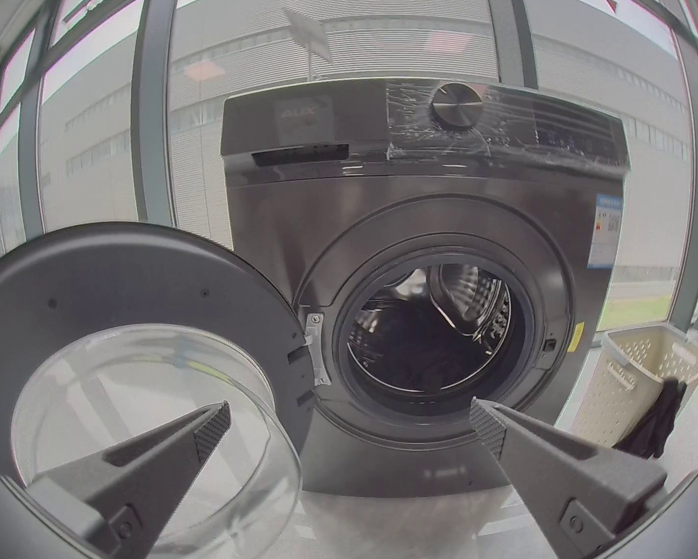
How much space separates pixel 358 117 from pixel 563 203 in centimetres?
28.8

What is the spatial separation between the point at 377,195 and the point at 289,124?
0.136 metres

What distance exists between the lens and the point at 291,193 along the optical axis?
302 millimetres

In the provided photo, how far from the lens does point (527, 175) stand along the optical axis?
0.265 m

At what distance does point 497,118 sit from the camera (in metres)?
0.246

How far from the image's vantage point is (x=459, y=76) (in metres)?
0.717

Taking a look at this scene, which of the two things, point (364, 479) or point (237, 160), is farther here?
point (364, 479)

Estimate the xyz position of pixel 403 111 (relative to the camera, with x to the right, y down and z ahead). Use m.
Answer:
(0.062, -0.192, 0.256)

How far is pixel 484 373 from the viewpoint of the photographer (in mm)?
443

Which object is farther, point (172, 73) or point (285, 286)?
point (172, 73)

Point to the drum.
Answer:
(427, 322)

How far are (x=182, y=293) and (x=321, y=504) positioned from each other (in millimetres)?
630

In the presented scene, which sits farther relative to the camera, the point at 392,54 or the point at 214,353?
the point at 392,54

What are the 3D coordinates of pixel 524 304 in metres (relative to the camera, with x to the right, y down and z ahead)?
(0.257, 0.037, 0.327)

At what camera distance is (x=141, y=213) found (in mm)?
864

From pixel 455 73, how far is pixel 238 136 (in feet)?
2.866

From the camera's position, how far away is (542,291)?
323mm

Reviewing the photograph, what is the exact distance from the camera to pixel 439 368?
0.492 meters
